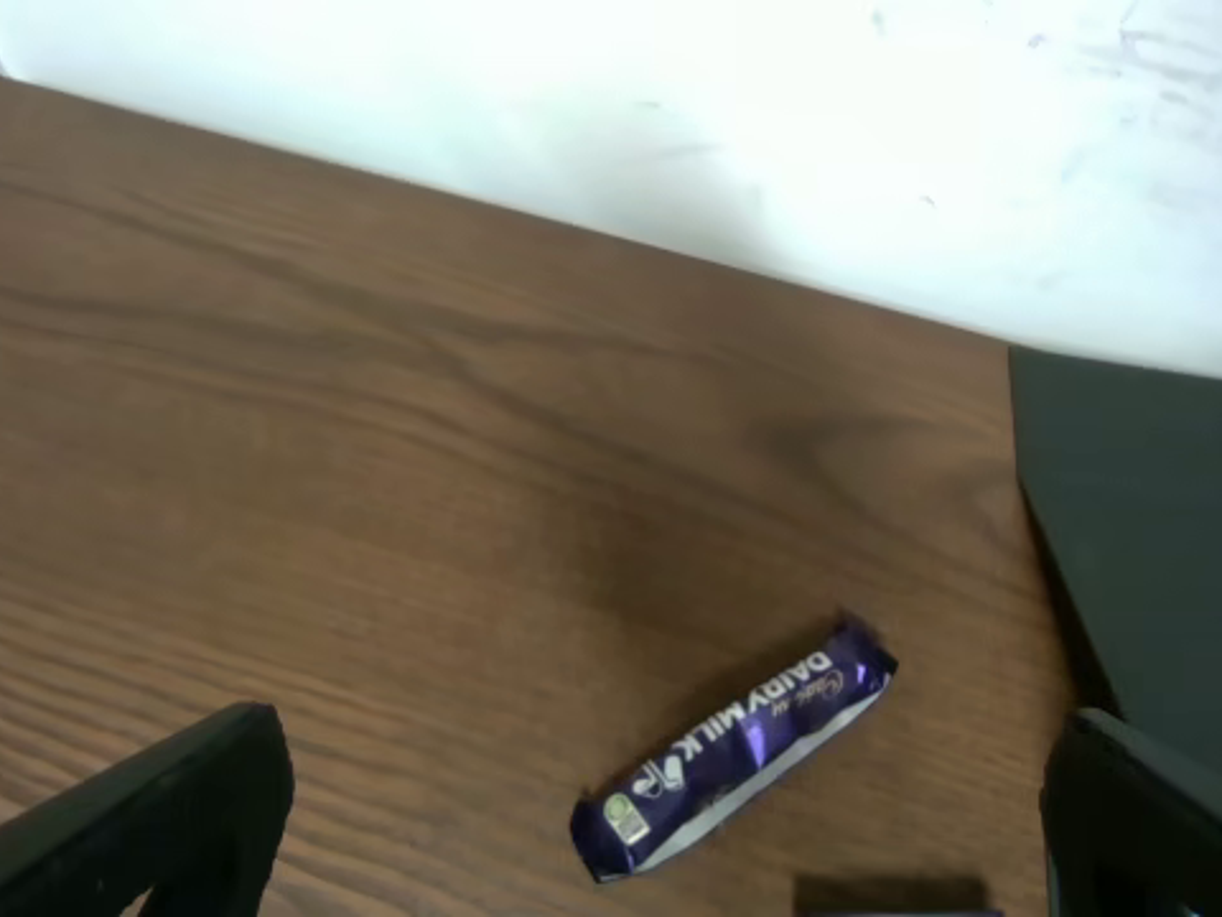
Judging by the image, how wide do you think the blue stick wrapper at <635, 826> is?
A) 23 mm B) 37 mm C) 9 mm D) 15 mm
B)
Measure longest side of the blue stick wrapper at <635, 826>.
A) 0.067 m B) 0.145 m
B)
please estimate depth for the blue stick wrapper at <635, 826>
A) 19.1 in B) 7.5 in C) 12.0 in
C)
